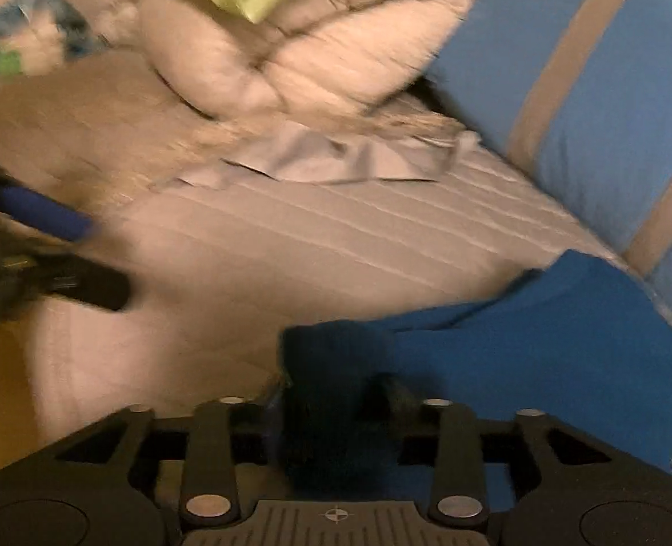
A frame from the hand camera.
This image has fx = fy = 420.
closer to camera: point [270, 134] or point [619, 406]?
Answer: Point [619, 406].
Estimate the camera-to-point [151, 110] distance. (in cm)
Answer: 47.1 centimetres.
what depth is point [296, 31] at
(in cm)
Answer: 43.3 centimetres.
